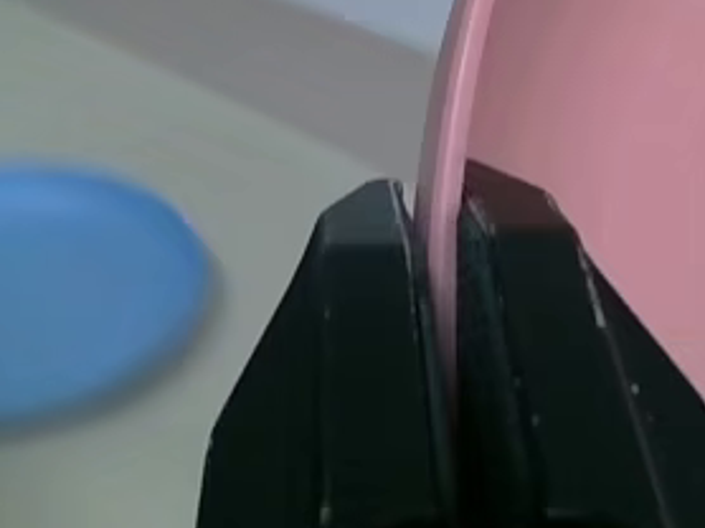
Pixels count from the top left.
<question>From where this photo was taken, how far away is the spot at (x=650, y=508)? In inches, please.</question>
<answer>Around 2.5 inches.</answer>
<question>Next, the distance between the spot at (x=521, y=247) and the spot at (x=650, y=275). In inches, please.</question>
<answer>roughly 2.2 inches</answer>
<question>What is the depth value of the spot at (x=521, y=247)? In inches, please.</question>
<answer>The camera is 3.0 inches from the spot at (x=521, y=247).</answer>
